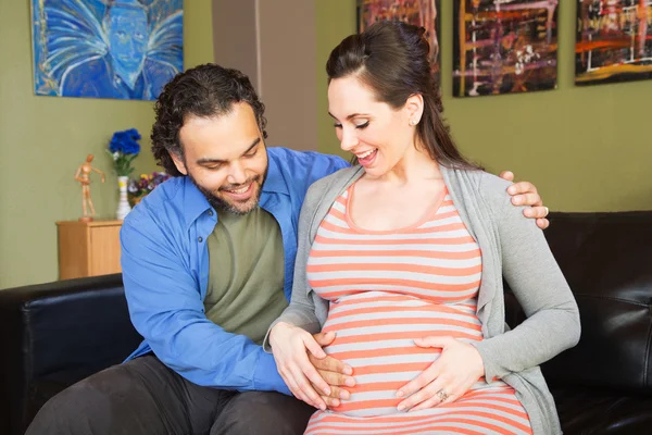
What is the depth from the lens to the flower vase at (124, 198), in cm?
491.4
